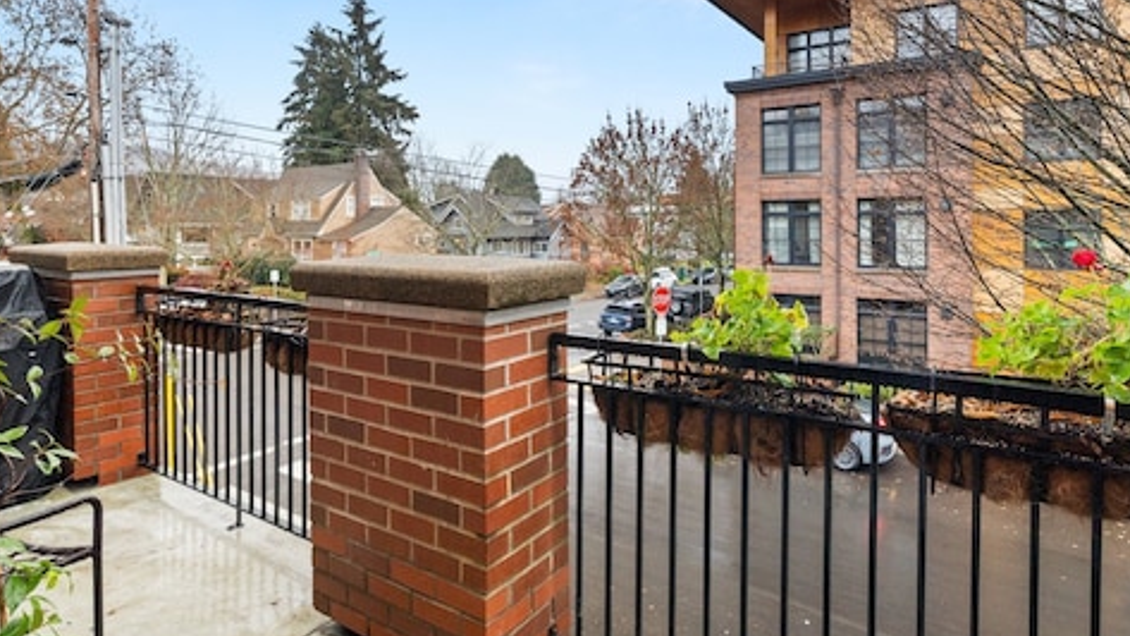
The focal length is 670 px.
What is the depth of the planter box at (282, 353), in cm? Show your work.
Opposite edges: (262, 353), (308, 353)
True size ≈ 19.2 cm
Apparent size = 308 − 262 = 46 px
Distance from the camera = focal length × true size ÷ apparent size = 670 × 19.2 ÷ 46 = 279.7 cm
